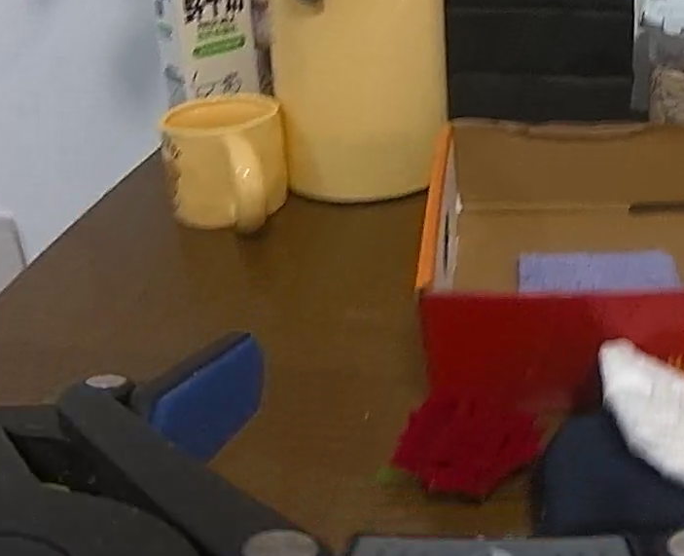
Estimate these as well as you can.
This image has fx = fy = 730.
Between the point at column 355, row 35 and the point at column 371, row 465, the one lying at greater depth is the point at column 355, row 35.
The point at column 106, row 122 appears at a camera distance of 0.89 m.
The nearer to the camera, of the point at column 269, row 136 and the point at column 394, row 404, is the point at column 394, row 404.
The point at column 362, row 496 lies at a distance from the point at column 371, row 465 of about 0.02 m.
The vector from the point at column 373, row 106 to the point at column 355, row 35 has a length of 0.06 m.
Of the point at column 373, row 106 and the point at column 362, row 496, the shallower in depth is the point at column 362, row 496.
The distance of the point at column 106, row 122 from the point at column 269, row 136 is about 0.44 m.
